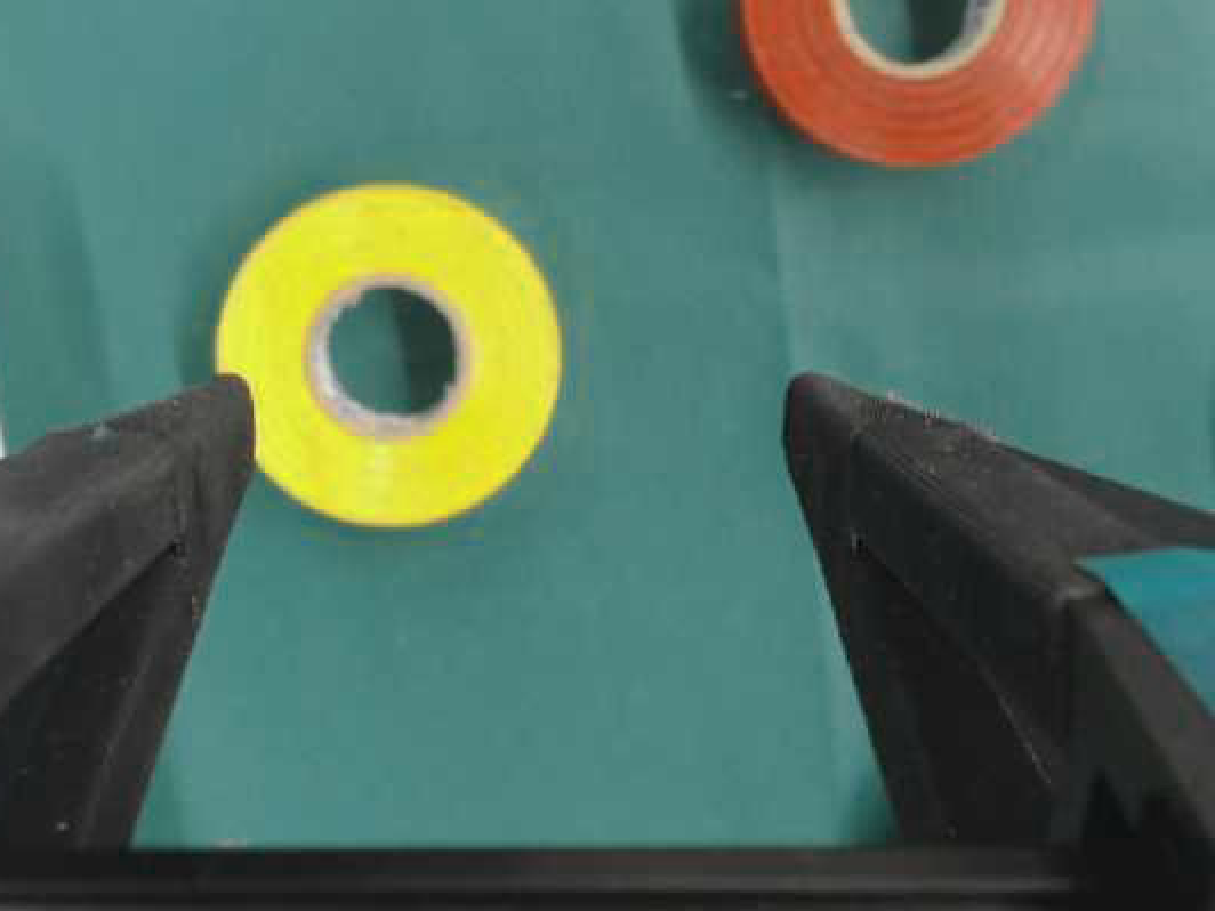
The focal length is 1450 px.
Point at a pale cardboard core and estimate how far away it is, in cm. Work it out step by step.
Location: (380, 425)
Opposite edges: (307, 358), (471, 358)
Apparent size = 471 - 307 = 164 px
Physical size ≈ 3.7 cm
Distance = focal length · physical size / apparent size = 1450 · 3.7 / 164 = 32.7 cm
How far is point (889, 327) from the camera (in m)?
0.330
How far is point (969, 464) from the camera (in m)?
0.127
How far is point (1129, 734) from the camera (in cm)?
9.0
